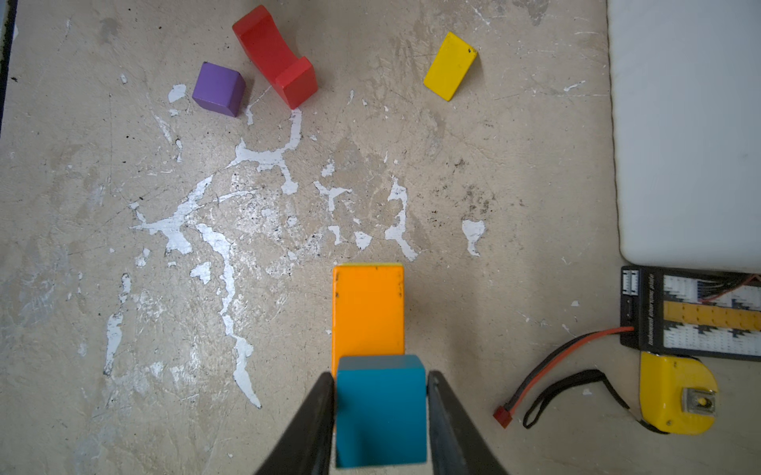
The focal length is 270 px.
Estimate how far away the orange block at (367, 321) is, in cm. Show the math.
Actual span ≈ 2.8 cm
Opposite edges: (332, 321), (404, 321)
Apparent span = 404 - 332 = 72 px
Depth = focal length · actual span / apparent span = 270 · 2.8 / 72 = 10.5 cm
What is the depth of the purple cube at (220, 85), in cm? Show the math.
Actual span ≈ 3.4 cm
Opposite edges: (213, 111), (226, 68)
Apparent span = √((226 - 213)² + (111 - 68)²) = 45 px
Depth = focal length · actual span / apparent span = 270 · 3.4 / 45 = 20.4 cm
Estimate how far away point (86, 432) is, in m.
0.194
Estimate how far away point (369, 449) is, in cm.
8.5
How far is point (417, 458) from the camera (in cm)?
8.6
